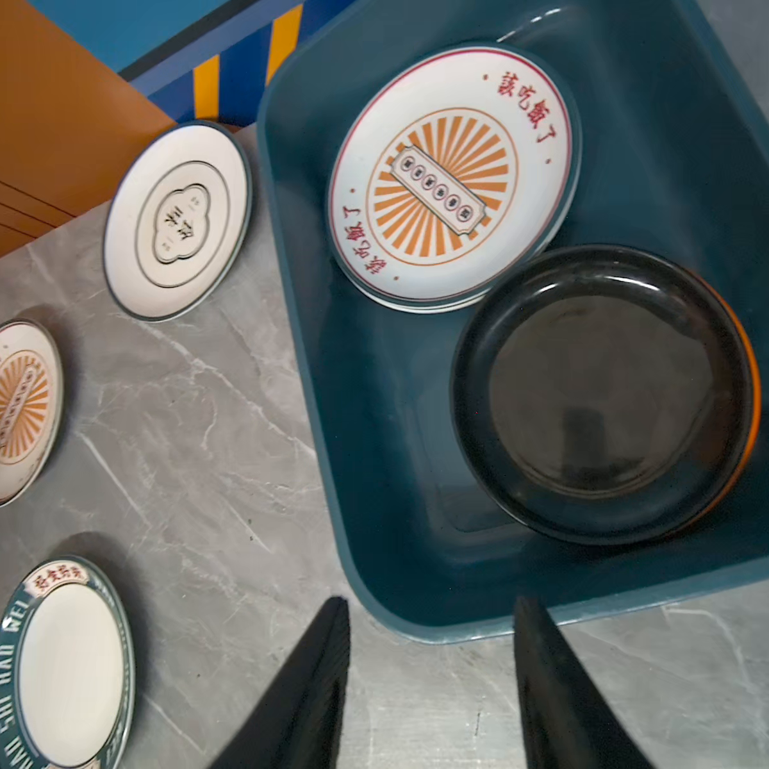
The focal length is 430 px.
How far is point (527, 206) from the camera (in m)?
0.271
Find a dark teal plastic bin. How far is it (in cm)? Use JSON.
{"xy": [690, 190], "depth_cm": 24.8}
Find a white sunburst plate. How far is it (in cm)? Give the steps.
Position in the image: (455, 169)
Edges: (341, 266), (562, 88)
Apparent size = sqrt((562 - 341)**2 + (266 - 88)**2) = 284 px
True size ~ 17.8 cm
Depth = focal length * true size / apparent size = 430 * 17.8 / 284 = 27.0 cm
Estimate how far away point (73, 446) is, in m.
0.424
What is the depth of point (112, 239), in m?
0.425
